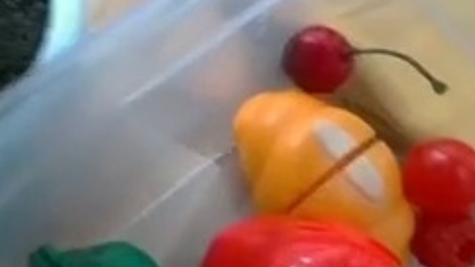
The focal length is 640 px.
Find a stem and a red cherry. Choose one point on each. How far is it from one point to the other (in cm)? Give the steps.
Stem: at (360, 52), depth ≈ 20.9 cm
Red cherry: at (442, 169), depth ≈ 19.4 cm
Difference across the image ≈ 4.5 cm
Depth difference = 20.9 - 19.4 = 1.5 cm
Distance = √(difference across the image² + depth difference²) = √(4.5² + 1.5²) = 4.7 cm
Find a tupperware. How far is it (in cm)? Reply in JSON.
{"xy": [89, 161], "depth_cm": 21.5}
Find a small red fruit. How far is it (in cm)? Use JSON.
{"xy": [450, 238], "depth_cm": 19.9}
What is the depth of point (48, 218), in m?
0.208
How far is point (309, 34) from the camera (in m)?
0.209
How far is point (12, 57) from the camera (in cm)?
15.0
